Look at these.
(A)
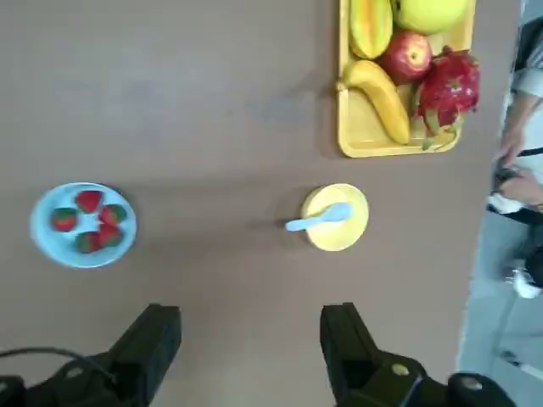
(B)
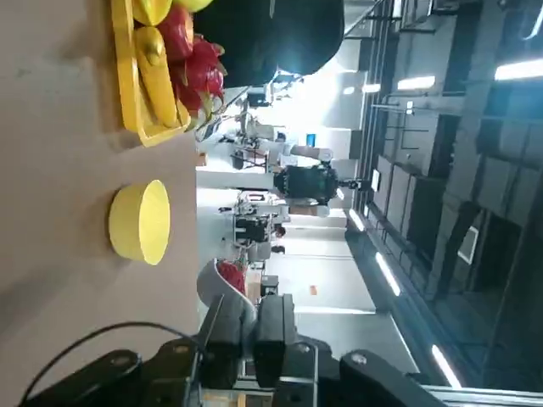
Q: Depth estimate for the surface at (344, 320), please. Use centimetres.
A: About 607.1cm
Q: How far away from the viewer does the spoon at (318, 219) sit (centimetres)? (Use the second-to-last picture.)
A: About 54.7cm
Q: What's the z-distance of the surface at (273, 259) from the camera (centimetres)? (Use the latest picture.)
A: About 710.4cm
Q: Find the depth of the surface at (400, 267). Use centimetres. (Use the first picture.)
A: About 69.3cm
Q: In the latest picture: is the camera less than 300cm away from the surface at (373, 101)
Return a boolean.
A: False
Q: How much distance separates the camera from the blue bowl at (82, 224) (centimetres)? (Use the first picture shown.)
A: About 46.4cm
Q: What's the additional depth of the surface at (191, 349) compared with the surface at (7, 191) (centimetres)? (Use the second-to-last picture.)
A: About 14.2cm
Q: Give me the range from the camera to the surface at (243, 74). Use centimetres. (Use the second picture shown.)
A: About 100.9cm
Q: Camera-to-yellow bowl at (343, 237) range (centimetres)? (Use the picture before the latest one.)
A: About 58.2cm
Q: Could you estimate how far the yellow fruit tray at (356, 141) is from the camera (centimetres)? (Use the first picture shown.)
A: About 58.9cm
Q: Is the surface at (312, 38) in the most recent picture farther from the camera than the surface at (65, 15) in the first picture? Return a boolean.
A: True
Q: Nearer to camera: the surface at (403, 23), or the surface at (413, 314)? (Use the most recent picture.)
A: The surface at (413, 314)
